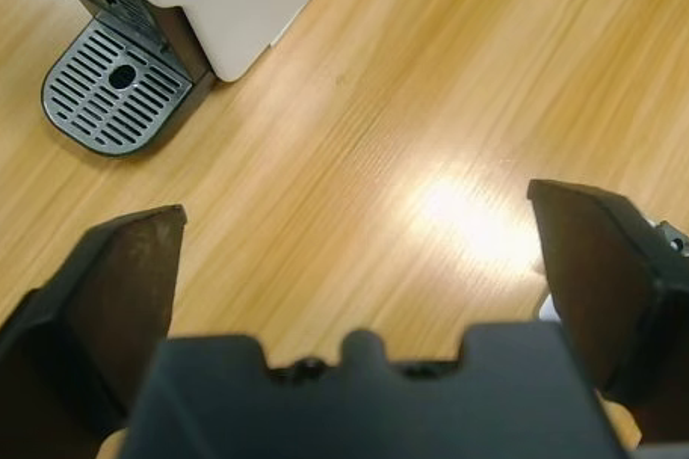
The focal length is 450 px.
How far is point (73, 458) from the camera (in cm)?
7.8
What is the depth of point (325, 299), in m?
0.32
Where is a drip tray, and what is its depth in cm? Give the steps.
Position in the image: (109, 95)
Edges: (59, 60), (161, 128)
Size in pixels = √((161 − 59)² + (128 − 60)²) = 123 px
Real size ≈ 8.4 cm
Distance from the camera = focal length × real size / size in pixels = 450 × 8.4 / 123 = 30.7 cm
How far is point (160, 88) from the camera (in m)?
0.30
